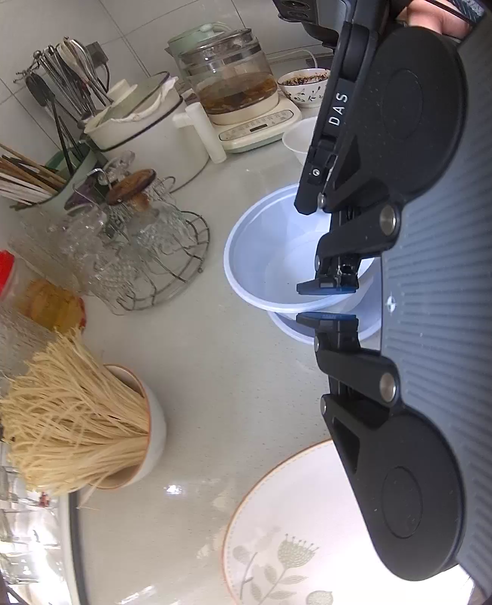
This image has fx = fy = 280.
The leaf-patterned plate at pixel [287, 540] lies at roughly 15.6 cm from the camera.
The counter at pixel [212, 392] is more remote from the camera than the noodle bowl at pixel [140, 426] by 4.3 cm.
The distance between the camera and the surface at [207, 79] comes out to 37.6 cm.
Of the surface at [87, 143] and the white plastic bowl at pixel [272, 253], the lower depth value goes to the white plastic bowl at pixel [272, 253].
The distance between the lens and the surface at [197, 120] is 35.5 cm.
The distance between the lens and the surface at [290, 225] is 22.3 cm.
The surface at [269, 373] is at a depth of 25.4 cm.
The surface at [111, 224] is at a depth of 25.6 cm.
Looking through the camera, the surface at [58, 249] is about 35.4 cm away.
